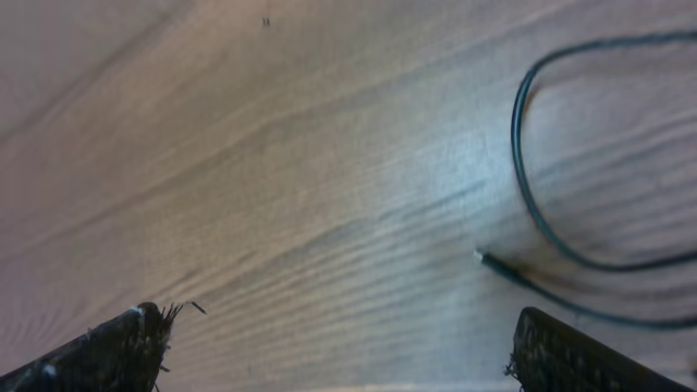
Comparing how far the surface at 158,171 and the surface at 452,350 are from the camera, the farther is the surface at 158,171.
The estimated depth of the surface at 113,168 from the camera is 39.0 centimeters.
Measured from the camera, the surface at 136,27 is 36.6 centimeters away.
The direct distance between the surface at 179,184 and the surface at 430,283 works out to 25.5 centimeters.
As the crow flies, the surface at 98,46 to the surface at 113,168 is 13.2 centimeters.
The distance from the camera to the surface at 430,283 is 24.3 centimeters.
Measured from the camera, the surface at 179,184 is 34.6 centimeters away.
